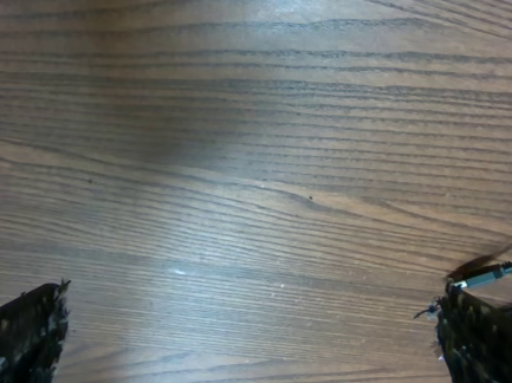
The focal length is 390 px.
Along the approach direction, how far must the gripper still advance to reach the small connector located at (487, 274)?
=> ~16.9 centimeters
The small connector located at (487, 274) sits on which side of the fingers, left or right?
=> right
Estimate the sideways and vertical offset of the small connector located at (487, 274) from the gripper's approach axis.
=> right by 18.7 centimeters, down by 13.8 centimeters
